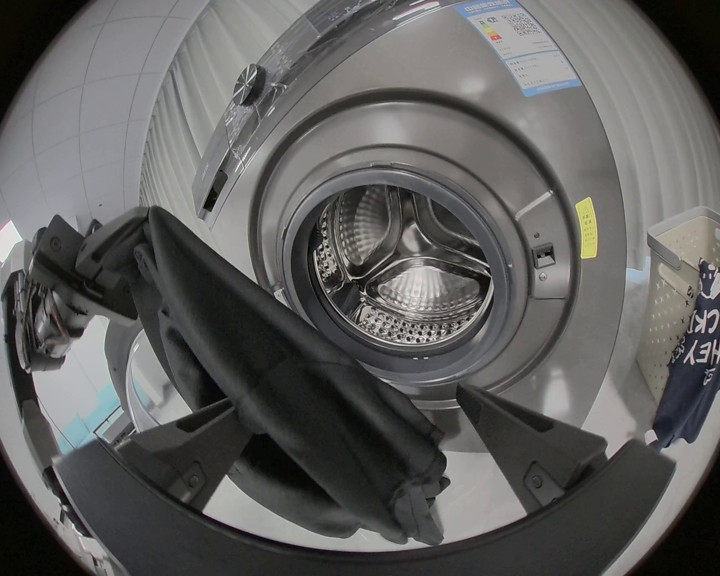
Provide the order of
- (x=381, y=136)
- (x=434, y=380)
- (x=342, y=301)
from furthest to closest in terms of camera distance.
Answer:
(x=342, y=301) → (x=434, y=380) → (x=381, y=136)

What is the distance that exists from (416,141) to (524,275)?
16.4cm

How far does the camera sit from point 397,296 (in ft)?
1.878

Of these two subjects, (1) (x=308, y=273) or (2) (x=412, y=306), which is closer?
(1) (x=308, y=273)

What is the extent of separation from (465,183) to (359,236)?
1.383 feet

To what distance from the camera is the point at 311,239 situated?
1.021 ft

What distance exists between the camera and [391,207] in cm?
45.9

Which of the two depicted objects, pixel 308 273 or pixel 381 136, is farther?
pixel 308 273

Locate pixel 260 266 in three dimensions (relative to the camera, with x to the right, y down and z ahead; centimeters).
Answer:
(-18.1, -3.8, 32.9)

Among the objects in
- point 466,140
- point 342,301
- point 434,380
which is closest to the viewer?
point 466,140

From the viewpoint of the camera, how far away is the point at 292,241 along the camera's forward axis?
0.857ft

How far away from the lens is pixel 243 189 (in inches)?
9.73

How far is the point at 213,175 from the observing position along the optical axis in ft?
0.815

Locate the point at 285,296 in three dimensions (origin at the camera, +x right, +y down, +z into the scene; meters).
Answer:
(-0.137, 0.016, 0.339)

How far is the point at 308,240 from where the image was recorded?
0.309 m

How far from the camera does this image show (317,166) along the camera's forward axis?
200 mm

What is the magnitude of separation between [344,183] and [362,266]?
40.1 cm

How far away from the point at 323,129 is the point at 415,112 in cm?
9.8

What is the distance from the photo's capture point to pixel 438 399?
0.968 ft

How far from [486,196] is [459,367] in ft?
0.707

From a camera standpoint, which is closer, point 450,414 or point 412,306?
point 450,414

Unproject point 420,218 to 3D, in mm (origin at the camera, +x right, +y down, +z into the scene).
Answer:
(142, -164, 439)

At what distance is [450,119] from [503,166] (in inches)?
2.37
